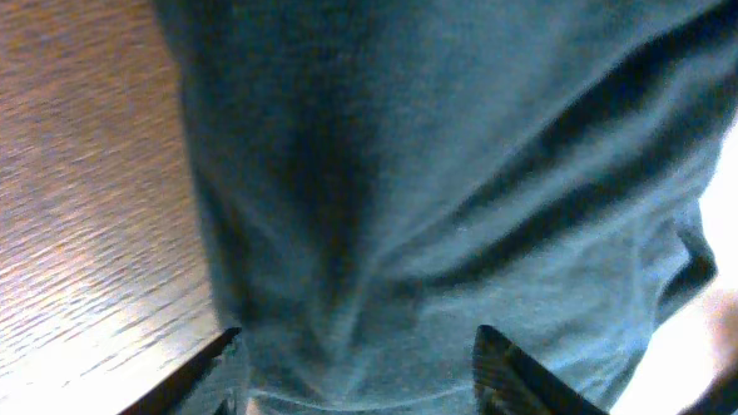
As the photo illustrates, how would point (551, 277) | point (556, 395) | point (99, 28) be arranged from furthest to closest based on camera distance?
point (551, 277) → point (99, 28) → point (556, 395)

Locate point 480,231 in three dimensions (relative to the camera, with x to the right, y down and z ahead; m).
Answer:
(0.044, 0.009, 0.162)

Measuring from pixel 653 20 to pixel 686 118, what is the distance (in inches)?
2.14

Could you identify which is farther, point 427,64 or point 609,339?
point 609,339

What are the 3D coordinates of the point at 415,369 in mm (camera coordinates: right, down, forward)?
(20, 70, 178)

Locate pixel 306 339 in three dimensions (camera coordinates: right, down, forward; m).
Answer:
(-0.023, 0.048, 0.150)

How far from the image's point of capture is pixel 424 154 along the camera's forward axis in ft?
0.438

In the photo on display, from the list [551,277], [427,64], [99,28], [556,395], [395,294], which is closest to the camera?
[556,395]

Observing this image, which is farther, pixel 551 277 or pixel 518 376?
pixel 551 277

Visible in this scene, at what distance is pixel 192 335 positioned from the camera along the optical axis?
14.0 cm

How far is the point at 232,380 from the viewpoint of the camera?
0.085 m

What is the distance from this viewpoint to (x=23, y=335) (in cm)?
11.8

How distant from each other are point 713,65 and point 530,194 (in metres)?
0.107

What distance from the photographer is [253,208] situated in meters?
0.124

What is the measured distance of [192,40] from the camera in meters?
0.104

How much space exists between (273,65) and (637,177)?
0.170 m

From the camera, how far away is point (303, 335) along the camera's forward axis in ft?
0.488

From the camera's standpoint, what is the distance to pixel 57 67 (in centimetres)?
9.9

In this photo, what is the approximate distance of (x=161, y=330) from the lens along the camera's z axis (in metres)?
0.135

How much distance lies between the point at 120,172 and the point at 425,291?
11.3 centimetres

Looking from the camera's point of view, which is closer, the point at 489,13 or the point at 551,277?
the point at 489,13

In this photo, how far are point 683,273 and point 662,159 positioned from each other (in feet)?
0.326

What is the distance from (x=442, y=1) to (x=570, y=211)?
111 mm
